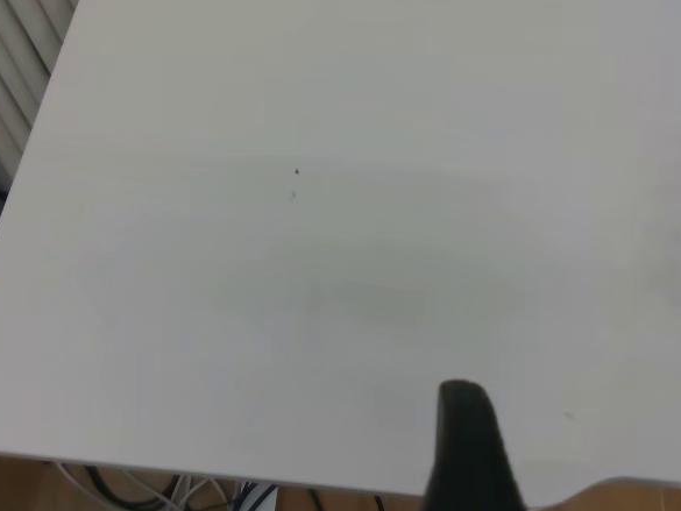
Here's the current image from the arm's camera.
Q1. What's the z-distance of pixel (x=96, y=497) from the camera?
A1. 129.0 cm

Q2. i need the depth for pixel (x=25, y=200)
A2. 55.1 cm

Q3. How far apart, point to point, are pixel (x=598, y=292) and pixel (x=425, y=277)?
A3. 12.2 cm

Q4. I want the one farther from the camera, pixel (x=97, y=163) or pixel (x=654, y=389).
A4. pixel (x=97, y=163)

